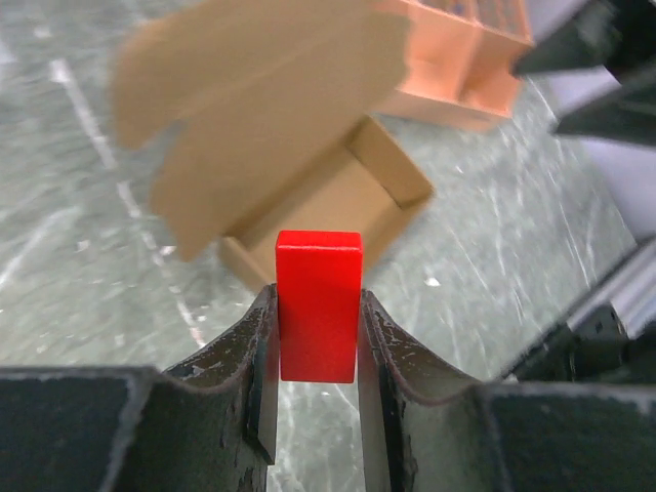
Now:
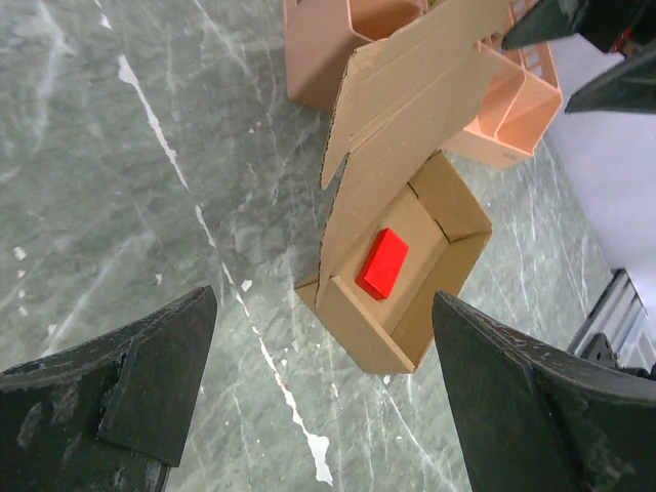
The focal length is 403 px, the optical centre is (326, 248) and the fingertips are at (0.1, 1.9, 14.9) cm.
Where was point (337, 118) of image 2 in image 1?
[124, 89]
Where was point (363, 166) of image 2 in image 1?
[216, 132]
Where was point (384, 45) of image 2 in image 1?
[175, 20]
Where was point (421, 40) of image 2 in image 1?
[245, 11]
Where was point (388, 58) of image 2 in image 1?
[193, 31]
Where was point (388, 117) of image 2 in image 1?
[235, 85]
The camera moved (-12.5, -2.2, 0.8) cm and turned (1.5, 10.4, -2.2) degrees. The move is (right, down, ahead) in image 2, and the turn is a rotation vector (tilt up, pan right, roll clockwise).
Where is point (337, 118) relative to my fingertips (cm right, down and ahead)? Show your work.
Match in image 1: (124, 89)
Lens distortion: small
Without the rotation = (124, 89) rotated by (-1.5, -10.4, 2.2) degrees = (32, 73)
Disparity in x = 32 − 337 = -305 px
Pixels from centre = 32 − 326 = -294 px
Depth = (focal length × move right − pixels from centre × move ahead) / disparity = (403 × (-12.5) − (-294) × 0.8) / (-305) = (-5037.5 − (-235.2)) / (-305) = -4802.3 / (-305) = 15.7 cm
Right of the camera = (x − centre x) × depth / focal length = (337 − 326) × 15.7 / 403 = 0.4 cm
Down from the camera = (y − centre y) × depth / focal length = (118 − 248) × 15.7 / 403 = -5.1 cm
Offset = (right, down, depth) − fingertips = (0.4, -5.1, 15.7) − (0.1, 1.9, 14.9) = (0.3, -7.0, 0.8) cm
If I closed now, would that point be between the fingertips? no
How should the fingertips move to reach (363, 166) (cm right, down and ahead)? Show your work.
Match in image 1: (216, 132)
Lens distortion: small
Without the rotation = (216, 132) rotated by (-1.5, -10.4, 2.2) degrees = (138, 130)
Disparity in x = 138 − 363 = -225 px
Pixels from centre = 138 − 326 = -188 px
Depth = (focal length × move right − pixels from centre × move ahead) / disparity = (403 × (-12.5) − (-188) × 0.8) / (-225) = (-5037.5 − (-150.4)) / (-225) = -4887.1 / (-225) = 21.7 cm
Right of the camera = (x − centre x) × depth / focal length = (363 − 326) × 21.7 / 403 = 2.0 cm
Down from the camera = (y − centre y) × depth / focal length = (166 − 248) × 21.7 / 403 = -4.4 cm
Offset = (right, down, depth) − fingertips = (2.0, -4.4, 21.7) − (0.1, 1.9, 14.9) = (1.9, -6.3, 6.8) cm
If I closed now, would that point be between the fingertips? no
